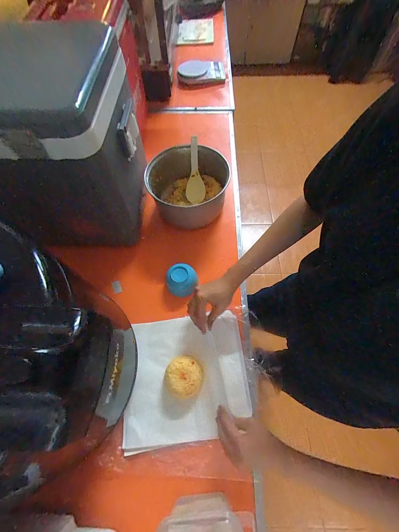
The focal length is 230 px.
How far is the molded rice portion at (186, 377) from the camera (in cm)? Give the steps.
Edge pixels: (183, 355), (183, 399)
True size ≈ 9.7 cm
Apparent size = 399 - 355 = 44 px
Distance from the camera = focal length × true size / apparent size = 230 × 9.7 / 44 = 50.7 cm
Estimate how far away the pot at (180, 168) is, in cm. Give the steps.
Edge pixels: (143, 178), (230, 178)
True size ≈ 26.3 cm
Apparent size = 230 - 143 = 87 px
Distance from the camera = focal length × true size / apparent size = 230 × 26.3 / 87 = 69.5 cm
